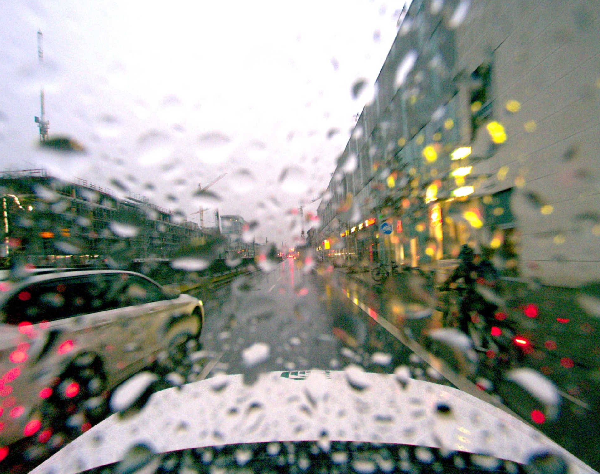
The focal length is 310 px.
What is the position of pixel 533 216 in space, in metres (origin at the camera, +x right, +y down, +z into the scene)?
(8.07, -0.70, 10.57)

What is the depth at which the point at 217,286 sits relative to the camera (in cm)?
1622

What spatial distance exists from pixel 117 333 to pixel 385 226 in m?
12.3

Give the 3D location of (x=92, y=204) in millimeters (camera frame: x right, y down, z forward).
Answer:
(-49572, -7510, 73584)

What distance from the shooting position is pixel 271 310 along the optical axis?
8796mm

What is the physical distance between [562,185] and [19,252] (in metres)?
82.4

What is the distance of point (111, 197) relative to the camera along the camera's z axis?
80795 millimetres

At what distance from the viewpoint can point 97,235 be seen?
74435 millimetres

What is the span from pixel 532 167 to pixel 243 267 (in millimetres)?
22587

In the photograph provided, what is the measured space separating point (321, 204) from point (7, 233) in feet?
170

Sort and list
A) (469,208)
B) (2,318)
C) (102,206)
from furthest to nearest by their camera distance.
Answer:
1. (102,206)
2. (469,208)
3. (2,318)

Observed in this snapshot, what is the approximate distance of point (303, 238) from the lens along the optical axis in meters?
42.7

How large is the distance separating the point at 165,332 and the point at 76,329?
172 cm

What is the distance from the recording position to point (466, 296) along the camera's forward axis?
3.75m

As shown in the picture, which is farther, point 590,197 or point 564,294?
point 564,294

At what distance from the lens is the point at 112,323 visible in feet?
10.6

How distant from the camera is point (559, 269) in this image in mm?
9561

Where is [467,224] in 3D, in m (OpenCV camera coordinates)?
(7.99, -0.58, 14.65)

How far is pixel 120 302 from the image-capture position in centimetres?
333

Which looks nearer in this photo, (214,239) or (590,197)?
(590,197)

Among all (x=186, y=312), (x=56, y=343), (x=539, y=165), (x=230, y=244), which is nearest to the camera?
(x=56, y=343)

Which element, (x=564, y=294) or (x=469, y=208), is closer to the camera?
(x=564, y=294)

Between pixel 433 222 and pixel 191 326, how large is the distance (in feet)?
23.1
